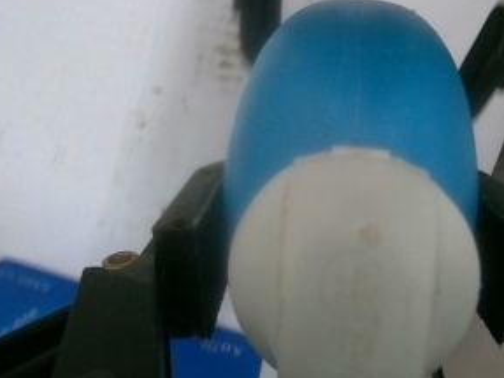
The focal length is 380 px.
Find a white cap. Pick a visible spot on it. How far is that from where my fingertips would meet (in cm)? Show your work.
Where the fingertips would meet: at (333, 201), depth ≈ 11.4 cm
White cap: at (353, 276), depth ≈ 5.6 cm
Ahead = object depth − fingertip depth = 5.6 − 11.4 = -5.8 cm
Right of the fingertips ≈ -0.2 cm
Down from the fingertips ≈ 0.7 cm
Straight-line distance = √(ahead² + right² + down²) = √((-5.8)² + (-0.2)² + 0.7²) = 5.8 cm
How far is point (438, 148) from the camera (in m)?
0.07
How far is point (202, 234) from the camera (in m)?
0.07
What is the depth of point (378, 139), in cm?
7.0
